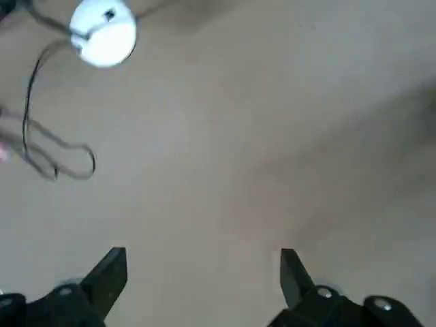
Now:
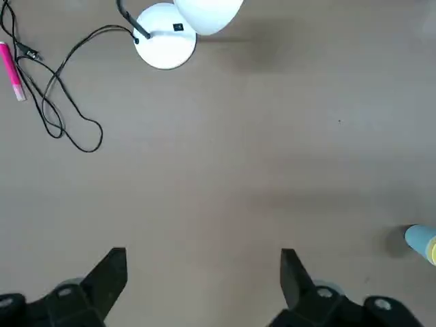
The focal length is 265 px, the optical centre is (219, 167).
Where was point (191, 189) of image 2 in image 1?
[198, 167]
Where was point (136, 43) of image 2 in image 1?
[79, 51]
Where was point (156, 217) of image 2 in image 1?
[178, 210]
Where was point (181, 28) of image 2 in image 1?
[114, 14]
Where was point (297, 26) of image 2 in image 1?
out of view
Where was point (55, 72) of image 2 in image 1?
[24, 116]
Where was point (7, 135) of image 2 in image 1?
[12, 195]
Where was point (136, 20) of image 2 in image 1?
[69, 27]
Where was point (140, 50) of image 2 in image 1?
[86, 55]
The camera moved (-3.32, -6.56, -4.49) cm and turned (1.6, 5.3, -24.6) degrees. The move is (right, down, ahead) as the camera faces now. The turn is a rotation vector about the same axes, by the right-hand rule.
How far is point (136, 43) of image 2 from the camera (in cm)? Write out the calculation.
Same point in image 1: (79, 51)
Lens distortion: small
With the camera's turn undone = (79, 51) rotated by (-1.6, -5.3, 24.6) degrees = (112, 0)
Shift in y = 0 - 43 = -43 px
Pixels from centre = 0 - 167 = -167 px
Depth = (focal length · move down - pixels from centre · move ahead) / shift = (265 · (-6.56) - (-167) · (-4.49)) / (-43) = (-1738.4 - 749.83) / (-43) = -2488.23 / (-43) = 57.9 cm
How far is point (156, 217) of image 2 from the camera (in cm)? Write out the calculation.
Same point in image 1: (178, 210)
Lens distortion: small
With the camera's turn undone = (178, 210) rotated by (-1.6, -5.3, 24.6) degrees = (137, 192)
Shift in y = 192 - 217 = -25 px
Pixels from centre = 192 - 167 = 25 px
Depth = (focal length · move down - pixels from centre · move ahead) / shift = (265 · (-6.56) - 25 · (-4.49)) / (-25) = (-1738.4 - (-112.25)) / (-25) = -1626.15 / (-25) = 65.0 cm
